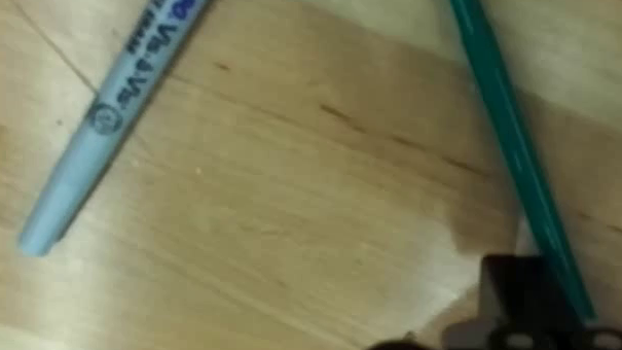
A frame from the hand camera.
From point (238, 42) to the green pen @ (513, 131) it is 0.065 m.
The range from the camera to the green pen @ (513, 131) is 0.168 m.
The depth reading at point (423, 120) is 0.176 m.
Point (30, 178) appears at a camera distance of 0.191 m.
